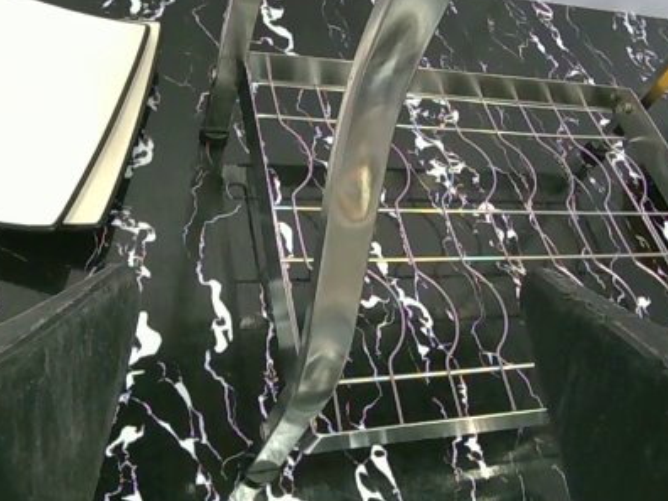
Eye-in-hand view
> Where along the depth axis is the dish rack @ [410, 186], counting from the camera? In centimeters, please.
55.5 centimetres
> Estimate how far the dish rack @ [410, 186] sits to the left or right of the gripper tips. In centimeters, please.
Right 5.7 centimetres
